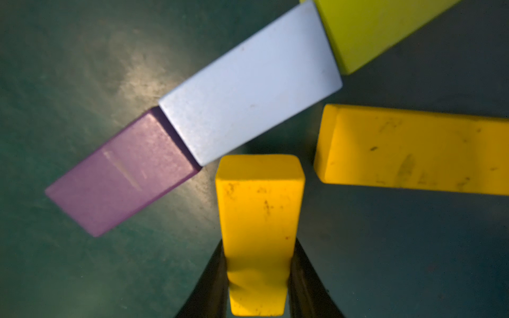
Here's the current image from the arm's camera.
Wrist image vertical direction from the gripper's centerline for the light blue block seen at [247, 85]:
up
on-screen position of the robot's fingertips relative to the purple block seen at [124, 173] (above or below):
below
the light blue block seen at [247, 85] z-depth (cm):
6.3
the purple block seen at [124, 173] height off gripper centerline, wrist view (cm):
up 4.8
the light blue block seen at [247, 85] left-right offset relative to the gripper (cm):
left 0.3
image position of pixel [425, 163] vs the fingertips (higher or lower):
higher
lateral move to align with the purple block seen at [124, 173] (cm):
left 5.4
